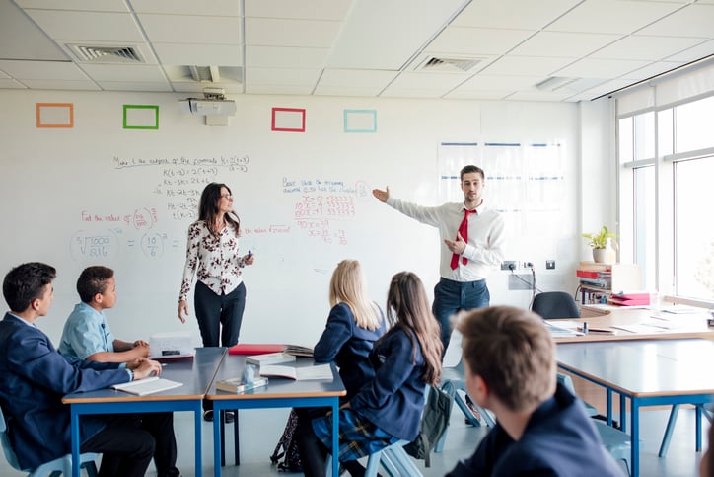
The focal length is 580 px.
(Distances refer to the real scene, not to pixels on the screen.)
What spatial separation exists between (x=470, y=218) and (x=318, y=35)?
65.2 inches

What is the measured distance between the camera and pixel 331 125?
5.59 metres

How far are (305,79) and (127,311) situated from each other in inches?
105

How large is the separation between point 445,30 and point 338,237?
7.83ft

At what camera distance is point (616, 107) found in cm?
594

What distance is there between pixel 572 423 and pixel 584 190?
5.35 m

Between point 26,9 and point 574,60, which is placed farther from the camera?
point 574,60

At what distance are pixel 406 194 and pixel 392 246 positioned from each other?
54 centimetres

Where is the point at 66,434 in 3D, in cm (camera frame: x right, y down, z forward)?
(-116, 78, 231)

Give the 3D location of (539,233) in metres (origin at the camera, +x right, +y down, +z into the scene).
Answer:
(1.89, -0.05, 5.98)

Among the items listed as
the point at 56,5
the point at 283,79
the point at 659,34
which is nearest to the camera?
the point at 56,5

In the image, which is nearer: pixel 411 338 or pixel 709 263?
pixel 411 338

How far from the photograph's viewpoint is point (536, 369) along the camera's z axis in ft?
3.75

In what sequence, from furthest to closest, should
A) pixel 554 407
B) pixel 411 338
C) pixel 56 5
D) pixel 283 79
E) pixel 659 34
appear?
pixel 283 79
pixel 659 34
pixel 56 5
pixel 411 338
pixel 554 407

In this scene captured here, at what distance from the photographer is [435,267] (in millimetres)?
5770

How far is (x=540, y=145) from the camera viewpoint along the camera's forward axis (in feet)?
19.5

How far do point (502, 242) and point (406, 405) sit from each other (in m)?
1.97

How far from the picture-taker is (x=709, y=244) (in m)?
5.00

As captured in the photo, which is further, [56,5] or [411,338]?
[56,5]

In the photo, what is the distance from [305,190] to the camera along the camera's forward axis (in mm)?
5555

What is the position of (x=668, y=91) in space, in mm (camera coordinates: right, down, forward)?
(2817, -1330, 5250)

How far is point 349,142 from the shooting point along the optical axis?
18.4 feet

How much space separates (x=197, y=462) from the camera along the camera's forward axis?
7.70ft
